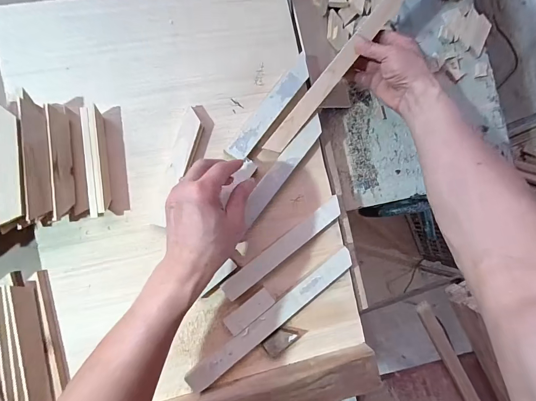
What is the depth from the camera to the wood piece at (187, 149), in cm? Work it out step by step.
Edges: (196, 112), (175, 179)
True span across the view ~ 10.2 cm
Apparent span = sqrt((196 - 175)**2 + (179 - 112)**2) = 70 px
Focal length ~ 310 px
Depth = focal length * true span / apparent span = 310 * 10.2 / 70 = 45.2 cm
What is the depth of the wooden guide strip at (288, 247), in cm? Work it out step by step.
Edges: (225, 294), (338, 205)
True span across the view ~ 21.6 cm
Apparent span = sqrt((338 - 225)**2 + (294 - 205)**2) = 144 px
Depth = focal length * true span / apparent span = 310 * 21.6 / 144 = 46.5 cm
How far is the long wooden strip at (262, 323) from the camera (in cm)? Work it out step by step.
Edges: (189, 386), (349, 257)
True span across the view ~ 29.5 cm
Apparent span = sqrt((349 - 189)**2 + (386 - 257)**2) = 206 px
Depth = focal length * true span / apparent span = 310 * 29.5 / 206 = 44.4 cm
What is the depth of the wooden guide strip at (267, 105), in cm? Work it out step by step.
Edges: (306, 62), (232, 157)
True span across the view ~ 18.5 cm
Apparent span = sqrt((306 - 232)**2 + (157 - 62)**2) = 120 px
Depth = focal length * true span / apparent span = 310 * 18.5 / 120 = 47.8 cm
